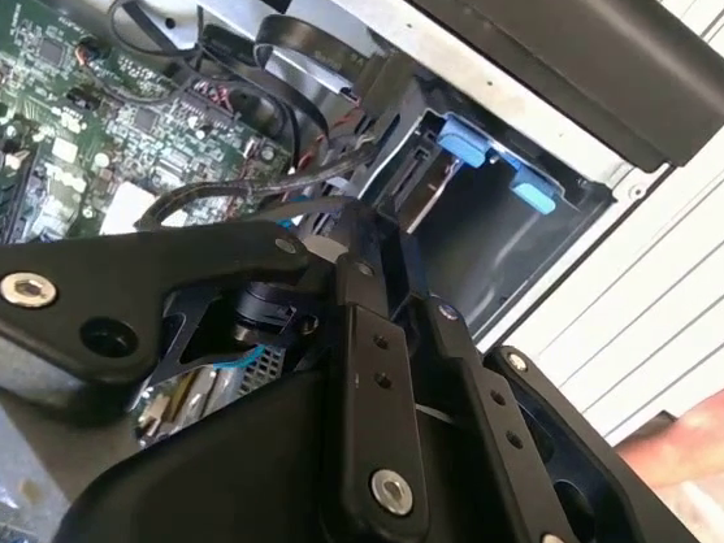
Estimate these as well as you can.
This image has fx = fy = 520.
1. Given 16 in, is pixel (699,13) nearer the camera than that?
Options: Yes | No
Yes
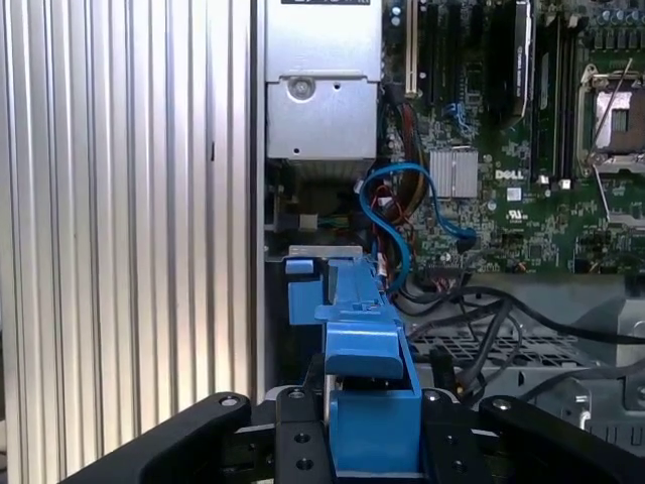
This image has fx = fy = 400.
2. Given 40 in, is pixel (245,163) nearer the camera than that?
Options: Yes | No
Yes
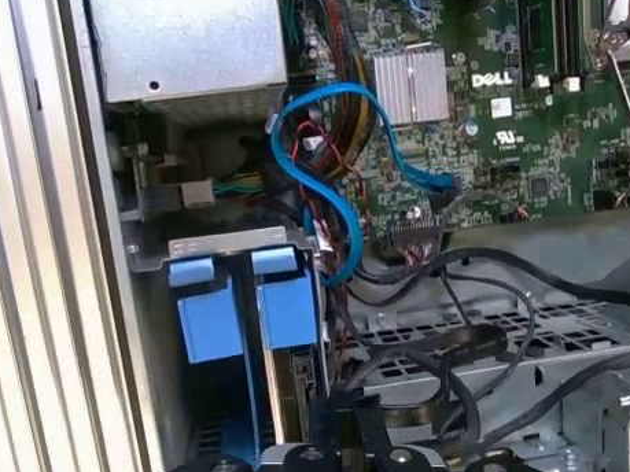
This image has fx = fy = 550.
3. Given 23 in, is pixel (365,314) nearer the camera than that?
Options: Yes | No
Yes
